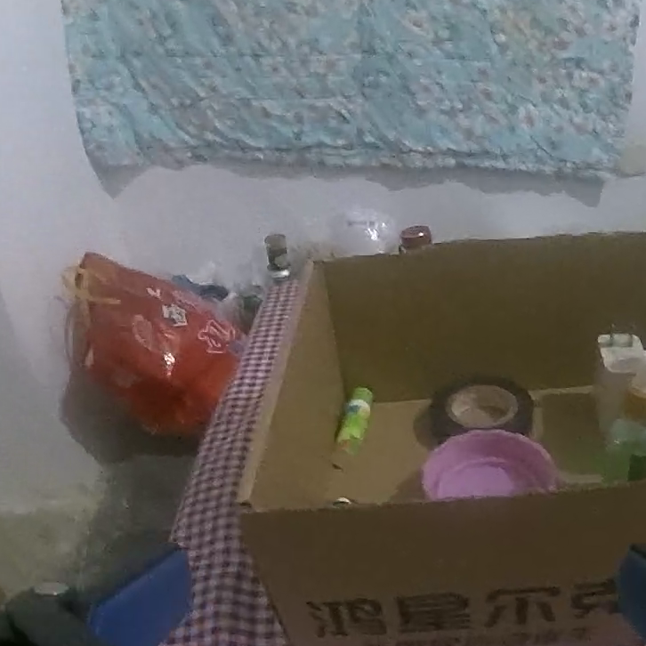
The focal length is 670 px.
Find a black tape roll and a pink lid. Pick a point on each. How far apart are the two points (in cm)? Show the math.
Black tape roll: pixel (482, 407), depth ≈ 45.6 cm
Pink lid: pixel (487, 475), depth ≈ 40.7 cm
Gap in the image plane ≈ 4.1 cm
Depth gap = 45.6 − 40.7 = 4.9 cm
Straight-line distance = √(gap in the image plane² + depth gap²) = √(4.1² + 4.9²) = 6.4 cm
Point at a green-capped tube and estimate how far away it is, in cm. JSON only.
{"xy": [353, 420], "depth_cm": 44.4}
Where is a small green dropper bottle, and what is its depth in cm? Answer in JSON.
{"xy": [638, 433], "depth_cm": 33.8}
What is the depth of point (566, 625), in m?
0.276
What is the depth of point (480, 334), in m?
0.434
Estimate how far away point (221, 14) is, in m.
1.173
